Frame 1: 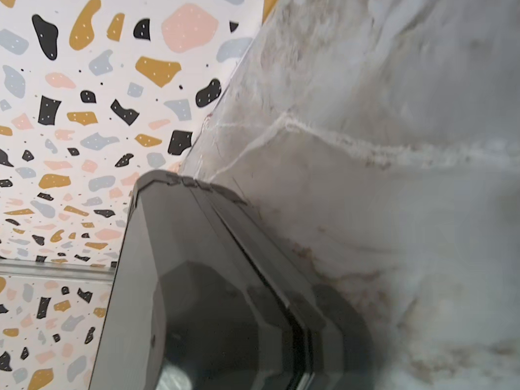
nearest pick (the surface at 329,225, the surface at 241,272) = The surface at 241,272.
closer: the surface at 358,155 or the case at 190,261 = The case at 190,261.
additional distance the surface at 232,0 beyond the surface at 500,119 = 203 mm.
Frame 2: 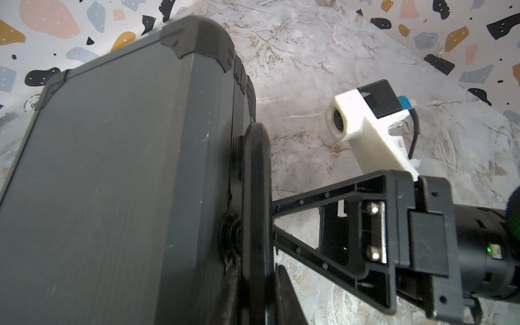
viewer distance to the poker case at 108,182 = 117 mm.
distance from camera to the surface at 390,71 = 364 mm.
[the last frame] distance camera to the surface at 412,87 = 355 mm.
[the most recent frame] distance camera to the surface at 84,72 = 188 mm.
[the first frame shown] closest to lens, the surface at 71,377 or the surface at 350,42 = The surface at 350,42.
